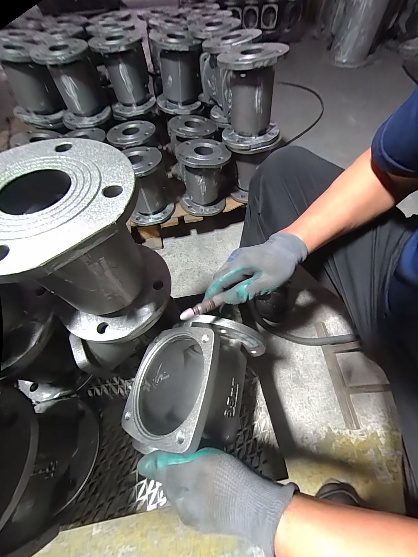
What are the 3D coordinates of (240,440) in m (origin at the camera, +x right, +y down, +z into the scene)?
(0.061, 0.312, 0.420)

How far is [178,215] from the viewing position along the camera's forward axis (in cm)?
85.5

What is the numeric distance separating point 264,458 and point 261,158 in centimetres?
80.3

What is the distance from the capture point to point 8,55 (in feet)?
2.156

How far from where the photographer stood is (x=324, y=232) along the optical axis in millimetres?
338

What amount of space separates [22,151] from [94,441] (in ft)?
1.556

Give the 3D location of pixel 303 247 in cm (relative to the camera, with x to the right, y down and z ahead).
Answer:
(14.4, -4.7, 33.3)

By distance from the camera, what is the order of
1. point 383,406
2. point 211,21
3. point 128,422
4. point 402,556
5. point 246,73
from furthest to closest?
point 211,21 → point 383,406 → point 246,73 → point 128,422 → point 402,556

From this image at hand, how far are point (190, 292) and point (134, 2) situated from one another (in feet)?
6.820

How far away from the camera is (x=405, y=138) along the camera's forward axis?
0.818ft

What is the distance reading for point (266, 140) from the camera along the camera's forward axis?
0.687 metres

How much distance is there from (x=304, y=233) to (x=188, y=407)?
0.370 meters

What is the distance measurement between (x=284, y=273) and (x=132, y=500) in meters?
0.466

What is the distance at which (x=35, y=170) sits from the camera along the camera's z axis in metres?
0.222

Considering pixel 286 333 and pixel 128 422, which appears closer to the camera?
pixel 128 422

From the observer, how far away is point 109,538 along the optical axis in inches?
19.79

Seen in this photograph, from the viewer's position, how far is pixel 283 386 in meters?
0.655

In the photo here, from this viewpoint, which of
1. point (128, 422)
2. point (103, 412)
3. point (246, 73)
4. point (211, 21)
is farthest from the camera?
point (211, 21)

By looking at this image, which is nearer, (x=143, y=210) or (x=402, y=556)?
(x=402, y=556)

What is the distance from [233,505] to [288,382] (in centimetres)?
51.1

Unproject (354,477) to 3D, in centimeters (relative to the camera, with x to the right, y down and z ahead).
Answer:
(36.5, 50.0, 54.9)

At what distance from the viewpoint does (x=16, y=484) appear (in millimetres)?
236

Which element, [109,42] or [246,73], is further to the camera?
[109,42]
